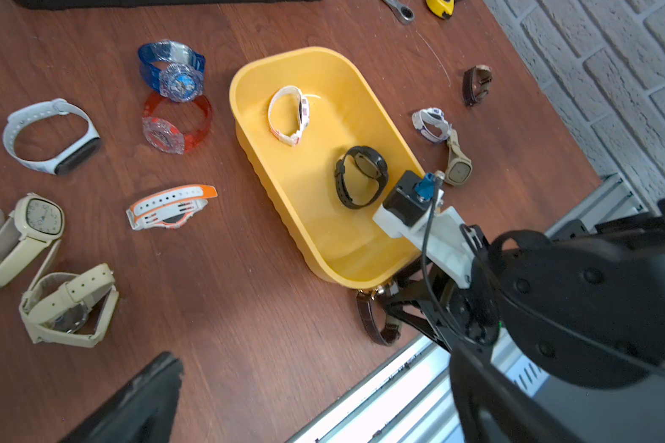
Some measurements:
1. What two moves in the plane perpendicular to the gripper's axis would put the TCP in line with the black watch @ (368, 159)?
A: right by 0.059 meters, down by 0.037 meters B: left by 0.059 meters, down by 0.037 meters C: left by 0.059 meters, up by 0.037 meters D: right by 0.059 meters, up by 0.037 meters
A
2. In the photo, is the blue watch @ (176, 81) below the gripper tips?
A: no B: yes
A
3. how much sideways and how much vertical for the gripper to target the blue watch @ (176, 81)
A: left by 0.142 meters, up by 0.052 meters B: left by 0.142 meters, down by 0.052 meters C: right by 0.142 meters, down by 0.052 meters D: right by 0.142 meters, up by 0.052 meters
A
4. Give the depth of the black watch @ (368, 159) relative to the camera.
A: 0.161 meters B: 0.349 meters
B
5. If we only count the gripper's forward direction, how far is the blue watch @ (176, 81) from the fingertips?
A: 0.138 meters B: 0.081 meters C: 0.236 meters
C
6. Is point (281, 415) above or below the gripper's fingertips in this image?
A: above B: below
B
